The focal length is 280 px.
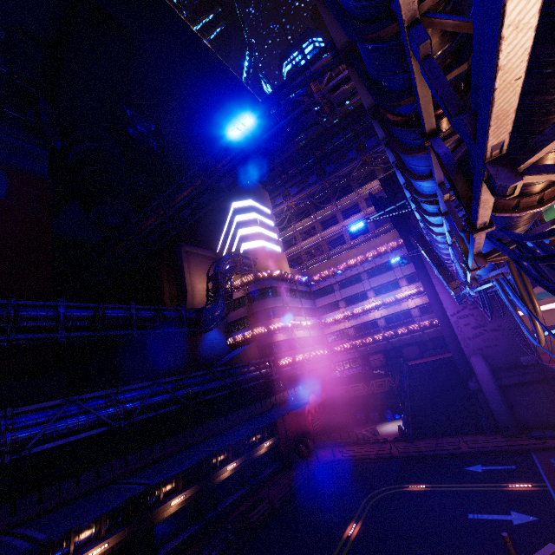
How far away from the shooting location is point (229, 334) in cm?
4103

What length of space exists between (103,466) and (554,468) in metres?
26.5

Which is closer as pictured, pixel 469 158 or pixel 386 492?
pixel 469 158

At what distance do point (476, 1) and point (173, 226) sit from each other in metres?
26.7

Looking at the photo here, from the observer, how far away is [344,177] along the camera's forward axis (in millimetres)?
51375

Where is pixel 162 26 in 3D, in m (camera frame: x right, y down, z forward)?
(-21.48, -46.93, 51.88)

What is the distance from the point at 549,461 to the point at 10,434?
1174 inches

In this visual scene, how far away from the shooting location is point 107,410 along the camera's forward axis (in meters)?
16.1

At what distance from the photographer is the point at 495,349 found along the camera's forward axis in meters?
24.1

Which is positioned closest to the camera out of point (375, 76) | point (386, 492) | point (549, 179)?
point (549, 179)

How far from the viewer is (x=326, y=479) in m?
23.1

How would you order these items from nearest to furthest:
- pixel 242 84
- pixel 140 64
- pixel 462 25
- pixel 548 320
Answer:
pixel 462 25
pixel 548 320
pixel 140 64
pixel 242 84

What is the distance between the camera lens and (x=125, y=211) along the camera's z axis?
36.9m

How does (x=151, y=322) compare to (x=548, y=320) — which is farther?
(x=548, y=320)

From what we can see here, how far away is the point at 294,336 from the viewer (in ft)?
126

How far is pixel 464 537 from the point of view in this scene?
13.1 metres

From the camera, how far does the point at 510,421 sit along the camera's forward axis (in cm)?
2170

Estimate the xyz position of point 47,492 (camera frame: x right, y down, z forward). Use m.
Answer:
(-11.49, 10.71, 13.85)

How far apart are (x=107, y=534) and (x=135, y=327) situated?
12738 mm

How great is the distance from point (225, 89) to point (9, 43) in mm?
37908

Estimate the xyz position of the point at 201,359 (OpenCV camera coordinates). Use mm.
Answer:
(-9767, 10548, 35719)

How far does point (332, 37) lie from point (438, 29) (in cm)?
220
